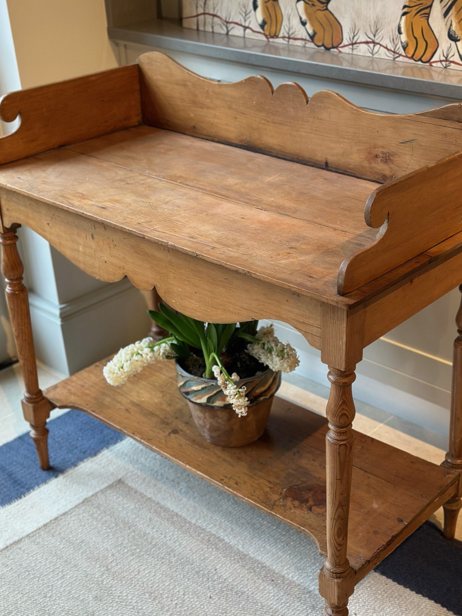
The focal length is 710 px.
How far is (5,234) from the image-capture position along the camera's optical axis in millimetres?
1783

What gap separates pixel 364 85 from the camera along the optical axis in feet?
5.90

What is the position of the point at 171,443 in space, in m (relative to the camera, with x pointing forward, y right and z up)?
(1.84, -0.15, -0.35)

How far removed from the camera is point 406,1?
175 cm

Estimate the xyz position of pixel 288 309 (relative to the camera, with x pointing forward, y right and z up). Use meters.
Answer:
(1.22, 0.10, 0.00)

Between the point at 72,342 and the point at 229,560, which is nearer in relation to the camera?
the point at 229,560

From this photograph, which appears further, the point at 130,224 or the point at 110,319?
the point at 110,319

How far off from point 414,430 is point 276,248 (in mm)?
1144

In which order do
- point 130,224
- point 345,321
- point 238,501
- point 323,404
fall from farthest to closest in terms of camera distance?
point 323,404 → point 238,501 → point 130,224 → point 345,321

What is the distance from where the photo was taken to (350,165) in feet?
5.28

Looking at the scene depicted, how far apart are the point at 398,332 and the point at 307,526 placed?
785 mm

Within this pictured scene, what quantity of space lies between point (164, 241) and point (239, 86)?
619 millimetres

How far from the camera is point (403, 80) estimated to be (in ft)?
5.52

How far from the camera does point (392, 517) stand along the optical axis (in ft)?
5.20

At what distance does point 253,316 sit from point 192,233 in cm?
20

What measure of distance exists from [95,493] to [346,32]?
56.8 inches

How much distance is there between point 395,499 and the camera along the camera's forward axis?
64.4 inches

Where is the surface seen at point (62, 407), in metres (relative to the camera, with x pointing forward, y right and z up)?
(2.01, -0.48, -0.28)

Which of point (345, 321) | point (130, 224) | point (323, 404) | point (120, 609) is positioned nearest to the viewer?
point (345, 321)

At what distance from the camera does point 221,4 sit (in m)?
2.13

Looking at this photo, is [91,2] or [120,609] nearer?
[120,609]

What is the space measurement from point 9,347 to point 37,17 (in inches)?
45.8

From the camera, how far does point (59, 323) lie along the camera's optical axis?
7.93 feet
